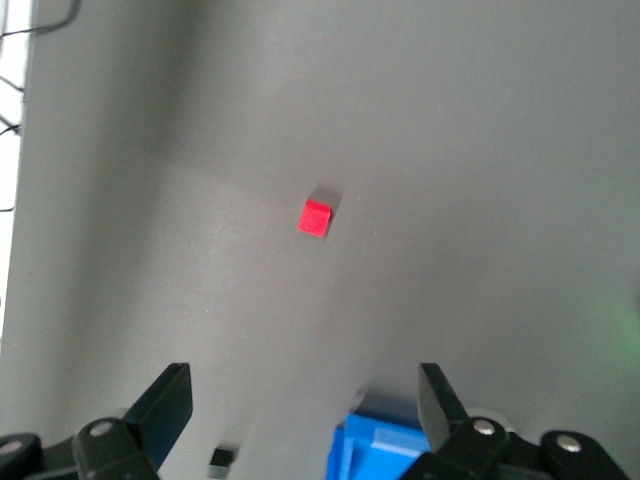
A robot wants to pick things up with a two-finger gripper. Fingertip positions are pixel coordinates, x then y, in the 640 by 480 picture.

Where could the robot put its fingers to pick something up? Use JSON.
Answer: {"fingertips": [[295, 207], [334, 220]]}

